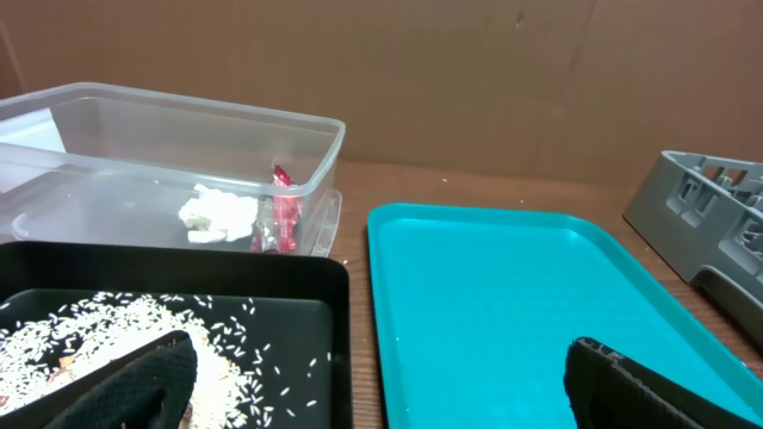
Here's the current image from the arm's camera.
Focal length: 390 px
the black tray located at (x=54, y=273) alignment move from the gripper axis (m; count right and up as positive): [-0.256, -0.101]
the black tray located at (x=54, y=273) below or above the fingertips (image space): above
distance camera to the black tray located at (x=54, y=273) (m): 0.300
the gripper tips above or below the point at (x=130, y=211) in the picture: below
